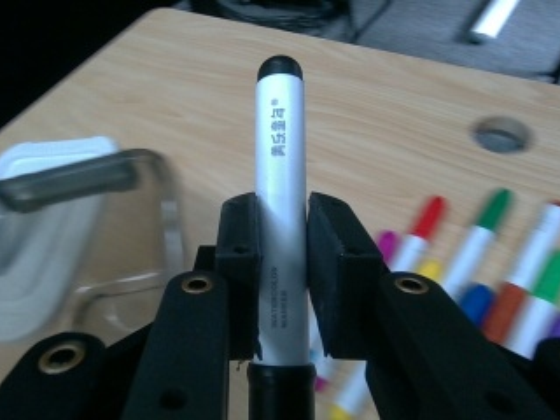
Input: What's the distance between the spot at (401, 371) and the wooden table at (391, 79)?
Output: 16.8 inches
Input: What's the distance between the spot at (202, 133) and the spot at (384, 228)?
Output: 8.9 inches
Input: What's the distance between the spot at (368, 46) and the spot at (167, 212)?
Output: 57.8 inches
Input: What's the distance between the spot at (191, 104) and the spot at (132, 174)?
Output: 9.7 inches
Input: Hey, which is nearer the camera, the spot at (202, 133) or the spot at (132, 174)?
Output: the spot at (132, 174)
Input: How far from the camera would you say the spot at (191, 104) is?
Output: 18.3 inches
